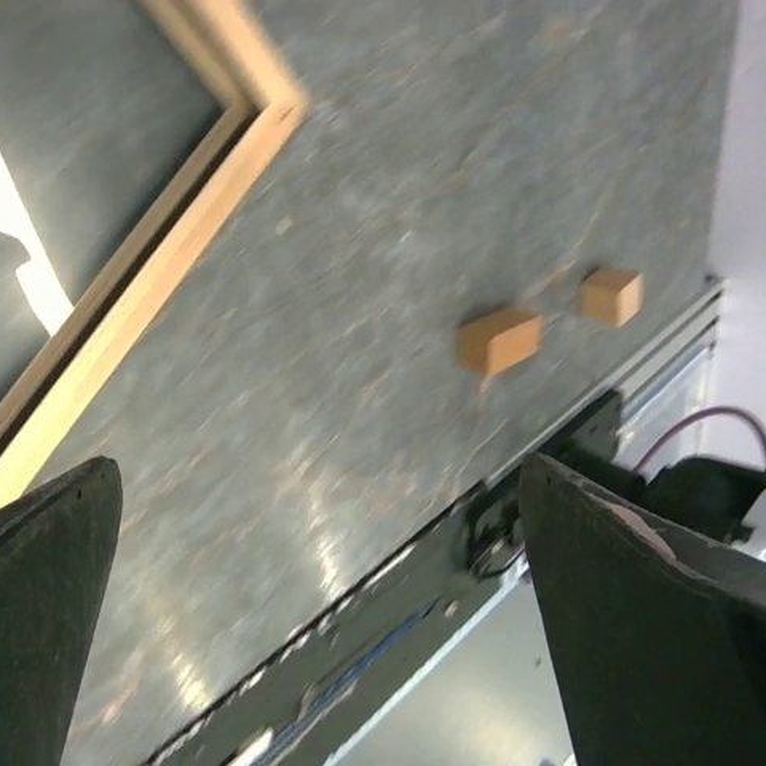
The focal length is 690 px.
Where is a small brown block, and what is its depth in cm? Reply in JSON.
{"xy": [500, 339], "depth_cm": 39.6}
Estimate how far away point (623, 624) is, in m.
0.096
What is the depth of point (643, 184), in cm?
51.0
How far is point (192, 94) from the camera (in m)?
0.251
